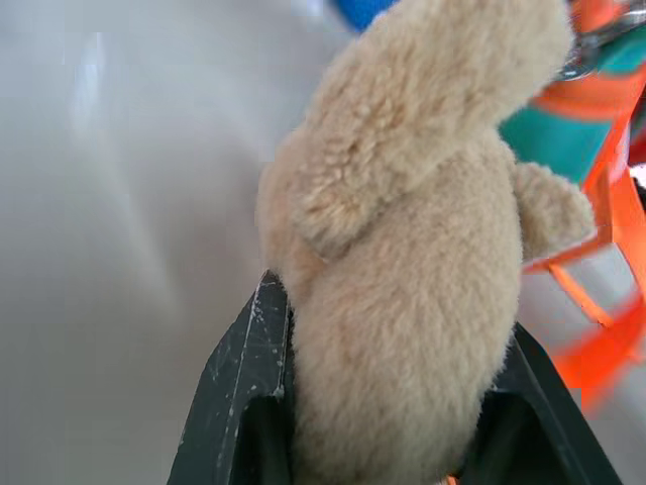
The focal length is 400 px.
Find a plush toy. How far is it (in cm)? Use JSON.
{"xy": [404, 274], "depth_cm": 5.9}
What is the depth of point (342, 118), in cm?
6.2
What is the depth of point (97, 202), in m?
0.150
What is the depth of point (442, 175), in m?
0.063
